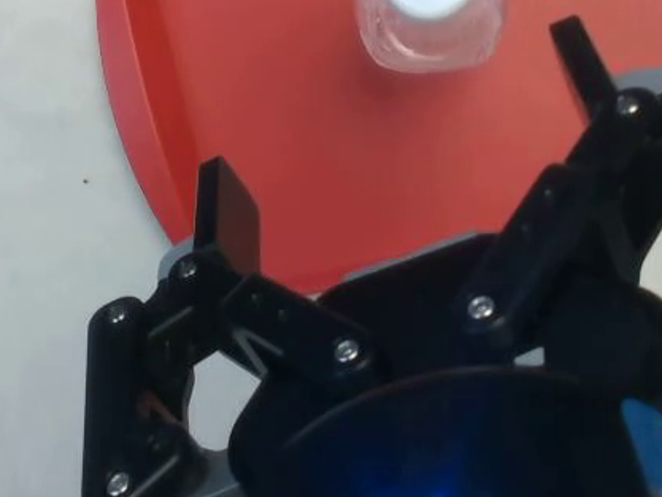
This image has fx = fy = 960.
> I want to know how far the tray located at (245, 42) is from the camera. A rough figure will do. Write numbers in words.
Fifty-six centimetres.
> how far away is the surface at (38, 115) from the camera in this shot
A rough figure will do. Write numbers in words.
Fifty-eight centimetres.
> Report the point-to-point distance between the tray located at (245, 42) and the surface at (286, 224). A rough figure will do. Write numbers in words.
Eleven centimetres.
